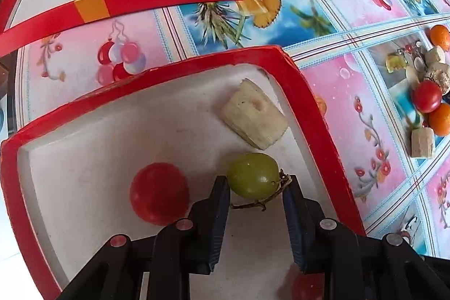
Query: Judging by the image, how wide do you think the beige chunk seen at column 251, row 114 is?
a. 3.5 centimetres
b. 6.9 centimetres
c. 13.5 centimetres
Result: a.
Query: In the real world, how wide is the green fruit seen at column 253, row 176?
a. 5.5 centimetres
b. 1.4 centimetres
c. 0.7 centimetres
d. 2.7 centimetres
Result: d.
